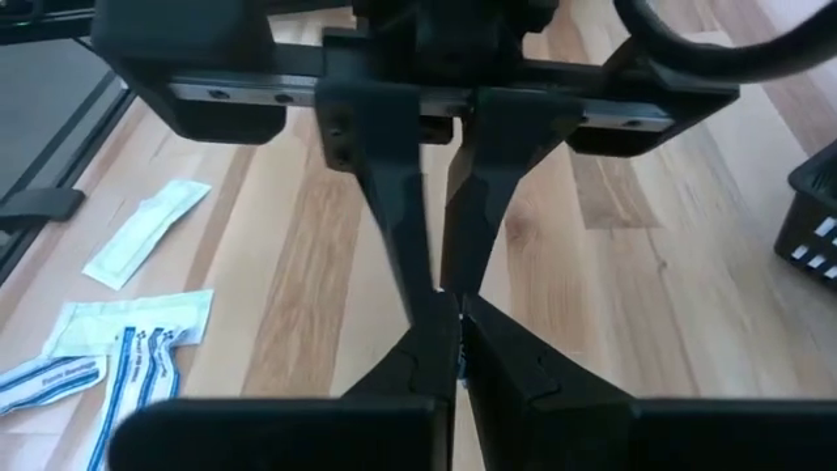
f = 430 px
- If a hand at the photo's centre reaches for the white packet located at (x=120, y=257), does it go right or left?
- Left
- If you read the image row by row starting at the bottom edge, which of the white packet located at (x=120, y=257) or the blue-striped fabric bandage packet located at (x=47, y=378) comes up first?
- The blue-striped fabric bandage packet
